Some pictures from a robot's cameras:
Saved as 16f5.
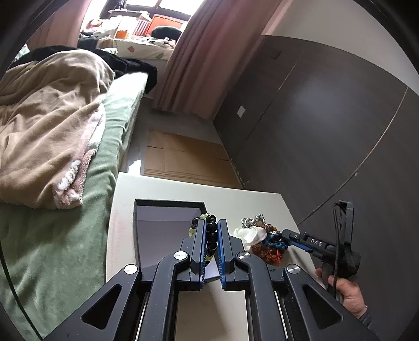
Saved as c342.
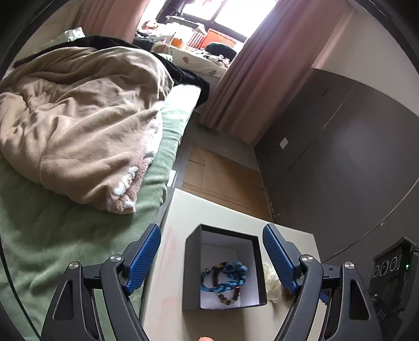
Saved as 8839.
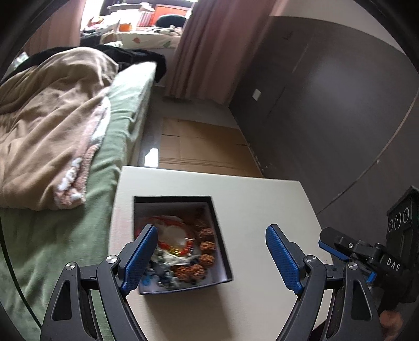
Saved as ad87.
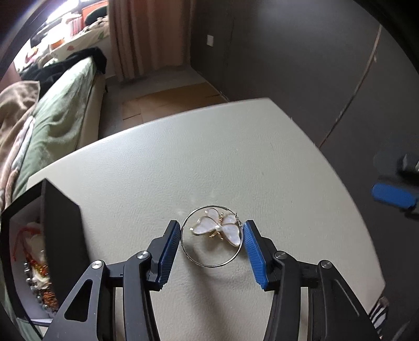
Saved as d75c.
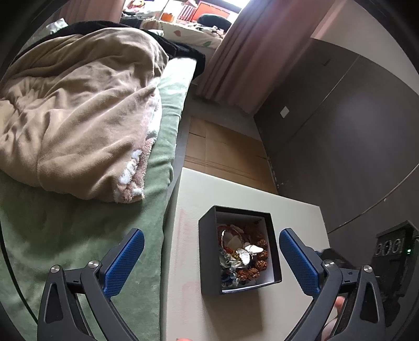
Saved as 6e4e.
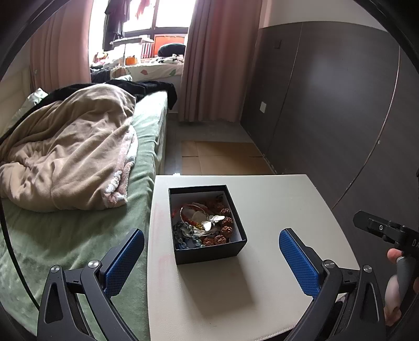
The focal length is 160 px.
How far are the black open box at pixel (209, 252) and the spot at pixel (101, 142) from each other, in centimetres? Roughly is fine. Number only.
39
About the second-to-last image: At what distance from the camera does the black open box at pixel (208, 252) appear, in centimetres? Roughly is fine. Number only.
20
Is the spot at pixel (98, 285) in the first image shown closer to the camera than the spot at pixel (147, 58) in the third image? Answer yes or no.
Yes
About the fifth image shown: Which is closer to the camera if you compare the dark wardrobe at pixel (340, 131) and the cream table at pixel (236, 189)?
cream table
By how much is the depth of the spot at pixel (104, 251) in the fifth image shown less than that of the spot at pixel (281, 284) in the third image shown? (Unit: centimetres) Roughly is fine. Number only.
5
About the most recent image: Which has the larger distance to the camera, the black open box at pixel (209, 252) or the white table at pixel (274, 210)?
white table
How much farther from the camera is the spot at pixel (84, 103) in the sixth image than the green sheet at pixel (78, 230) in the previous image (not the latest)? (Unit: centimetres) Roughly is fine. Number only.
23
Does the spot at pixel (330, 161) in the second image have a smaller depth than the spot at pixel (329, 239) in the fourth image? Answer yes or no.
No
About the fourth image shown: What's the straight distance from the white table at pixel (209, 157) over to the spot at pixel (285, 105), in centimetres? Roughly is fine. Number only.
59
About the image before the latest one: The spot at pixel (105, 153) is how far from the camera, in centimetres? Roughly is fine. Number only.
19
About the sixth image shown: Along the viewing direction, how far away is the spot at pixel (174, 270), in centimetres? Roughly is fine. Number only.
22
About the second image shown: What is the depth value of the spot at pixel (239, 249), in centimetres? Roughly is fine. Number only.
27
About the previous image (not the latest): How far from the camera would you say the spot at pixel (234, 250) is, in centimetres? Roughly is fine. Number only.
22
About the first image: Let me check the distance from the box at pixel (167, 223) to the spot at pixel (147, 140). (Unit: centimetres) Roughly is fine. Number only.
100
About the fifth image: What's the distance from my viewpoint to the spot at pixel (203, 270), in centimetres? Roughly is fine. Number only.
20
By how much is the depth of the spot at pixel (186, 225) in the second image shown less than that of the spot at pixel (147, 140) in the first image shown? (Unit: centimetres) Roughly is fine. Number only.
82
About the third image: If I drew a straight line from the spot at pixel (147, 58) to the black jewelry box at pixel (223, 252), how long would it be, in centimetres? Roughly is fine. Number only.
113
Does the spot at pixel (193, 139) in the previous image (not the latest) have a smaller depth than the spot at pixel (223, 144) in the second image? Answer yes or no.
Yes
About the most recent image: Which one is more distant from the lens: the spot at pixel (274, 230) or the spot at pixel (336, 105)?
spot at pixel (336, 105)
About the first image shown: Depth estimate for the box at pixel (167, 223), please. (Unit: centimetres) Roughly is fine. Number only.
25
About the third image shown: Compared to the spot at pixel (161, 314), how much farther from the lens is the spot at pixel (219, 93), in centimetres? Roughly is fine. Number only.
127
